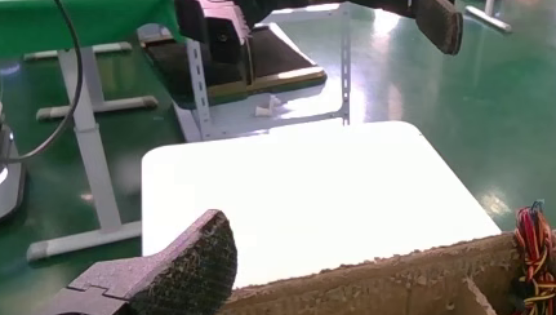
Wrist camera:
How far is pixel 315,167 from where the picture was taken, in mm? 1127 millimetres from the camera.
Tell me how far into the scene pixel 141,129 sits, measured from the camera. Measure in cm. Its depth is about 249.9 centimetres.
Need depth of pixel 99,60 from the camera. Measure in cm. I'd say 311.2 centimetres.
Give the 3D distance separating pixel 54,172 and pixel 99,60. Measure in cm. Straight line: 105.3 centimetres.
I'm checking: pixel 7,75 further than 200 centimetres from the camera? Yes.
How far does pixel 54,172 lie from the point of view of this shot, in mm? Roughly 2224 millimetres.
